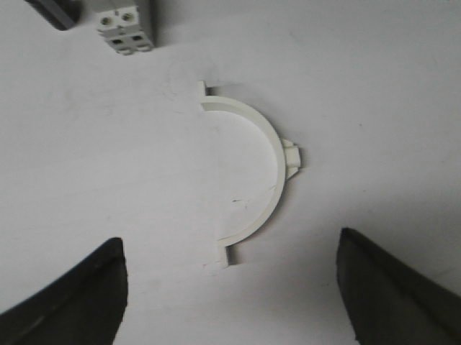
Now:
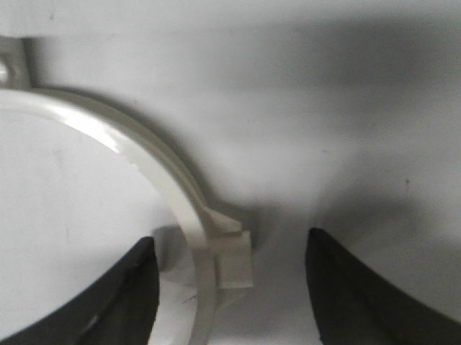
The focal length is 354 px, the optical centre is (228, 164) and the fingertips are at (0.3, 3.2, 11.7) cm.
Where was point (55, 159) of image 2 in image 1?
[216, 130]
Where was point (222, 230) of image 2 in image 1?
[287, 145]
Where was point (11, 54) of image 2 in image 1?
[206, 88]
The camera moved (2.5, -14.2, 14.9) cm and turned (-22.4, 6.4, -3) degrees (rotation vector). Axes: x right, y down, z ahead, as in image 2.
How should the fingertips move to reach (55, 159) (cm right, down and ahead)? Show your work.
Same point in image 1: (216, 130)
Lens distortion: small
Without the rotation = (216, 130) rotated by (22.4, -6.4, 3) degrees = (178, -27)
Disparity in y = -27 − 159 = -186 px
Pixels from centre = -27 − 164 = -191 px
Depth = (focal length × move down − pixels from centre × move ahead) ÷ disparity = (354 × (-14.2) − (-191) × 14.9) ÷ (-186) = (-5026.8 − (-2845.9)) ÷ (-186) = -2180.9 ÷ (-186) = 11.7 cm
Right of the camera = (x − centre x) × depth ÷ focal length = (55 − 228) × 11.7 ÷ 354 = -5.7 cm
Down from the camera = (y − centre y) × depth ÷ focal length = (159 − 164) × 11.7 ÷ 354 = -0.2 cm
From the fingertips = (right, down, depth) − fingertips = (-5.7, -0.2, 11.7) − (0.3, 3.2, 11.7) = (-6.0, -3.4, 0.0) cm
Between the fingers? no
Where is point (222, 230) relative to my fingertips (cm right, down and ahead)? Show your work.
Same point in image 1: (287, 145)
Lens distortion: small
Without the rotation = (287, 145) rotated by (22.4, -6.4, 3) degrees = (255, -1)
Disparity in y = -1 − 230 = -231 px
Pixels from centre = -1 − 164 = -165 px
Depth = (focal length × move down − pixels from centre × move ahead) ÷ disparity = (354 × (-14.2) − (-165) × 14.9) ÷ (-231) = (-5026.8 − (-2458.5)) ÷ (-231) = -2568.3 ÷ (-231) = 11.1 cm
Right of the camera = (x − centre x) × depth ÷ focal length = (222 − 228) × 11.1 ÷ 354 = -0.2 cm
Down from the camera = (y − centre y) × depth ÷ focal length = (230 − 164) × 11.1 ÷ 354 = 2.1 cm
From the fingertips = (right, down, depth) − fingertips = (-0.2, 2.1, 11.1) − (0.3, 3.2, 11.7) = (-0.5, -1.1, -0.6) cm
Between the fingers? maybe
